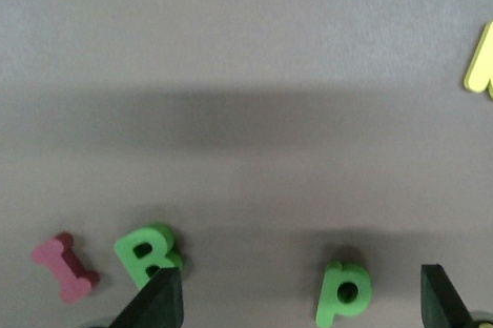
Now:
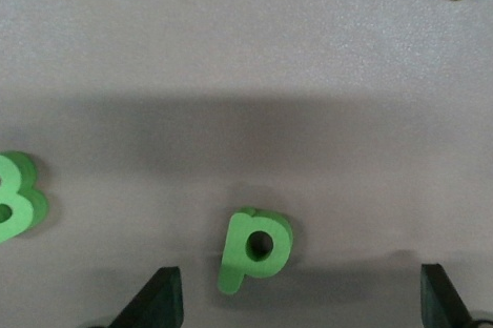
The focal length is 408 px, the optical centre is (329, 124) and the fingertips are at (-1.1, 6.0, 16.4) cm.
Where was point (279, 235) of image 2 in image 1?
[363, 283]
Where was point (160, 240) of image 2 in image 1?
[269, 287]
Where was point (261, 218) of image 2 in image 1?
[348, 271]
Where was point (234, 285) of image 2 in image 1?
[328, 321]
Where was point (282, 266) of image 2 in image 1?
[365, 306]
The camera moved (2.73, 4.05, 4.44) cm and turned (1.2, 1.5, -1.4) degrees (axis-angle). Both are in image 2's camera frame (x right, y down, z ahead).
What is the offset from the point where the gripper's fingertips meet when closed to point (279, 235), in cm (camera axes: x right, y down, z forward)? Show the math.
Match in image 1: (363, 283)
Lens distortion: small
Corrected for the turn = (363, 283) rotated by (-1.2, -1.5, 1.4) degrees = (348, 293)
Parallax in x = 348 - 279 = 69 px
Pixels from centre = 348 - 329 = 19 px
Depth = (focal length * move right - pixels from centre * move ahead) / parallax = (408 * 2.73 - 19 * 4.44) / 69 = (1113.84 - 84.36) / 69 = 1029.48 / 69 = 14.9 cm
Right of the camera = (x - centre x) * depth / focal length = (279 - 329) * 14.9 / 408 = -1.8 cm
Down from the camera = (y - centre y) * depth / focal length = (235 - 124) * 14.9 / 408 = 4.1 cm
From the fingertips = (right, down, depth) - fingertips = (-1.8, 4.1, 14.9) - (-1.1, 6.0, 16.4) = (-0.7, -1.9, -1.5) cm
Is that point where the fingertips would close? no
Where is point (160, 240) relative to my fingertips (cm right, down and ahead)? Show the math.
Match in image 1: (269, 287)
Lens distortion: small
Corrected for the turn = (269, 287) rotated by (-1.2, -1.5, 1.4) degrees = (253, 296)
Parallax in x = 253 - 160 = 93 px
Pixels from centre = 253 - 329 = -76 px
Depth = (focal length * move right - pixels from centre * move ahead) / parallax = (408 * 2.73 - (-76) * 4.44) / 93 = (1113.84 - (-337.44)) / 93 = 1451.28 / 93 = 15.6 cm
Right of the camera = (x - centre x) * depth / focal length = (160 - 329) * 15.6 / 408 = -6.5 cm
Down from the camera = (y - centre y) * depth / focal length = (240 - 124) * 15.6 / 408 = 4.4 cm
From the fingertips = (right, down, depth) - fingertips = (-6.5, 4.4, 15.6) - (-1.1, 6.0, 16.4) = (-5.4, -1.6, -0.8) cm
Is that point where the fingertips would close? no
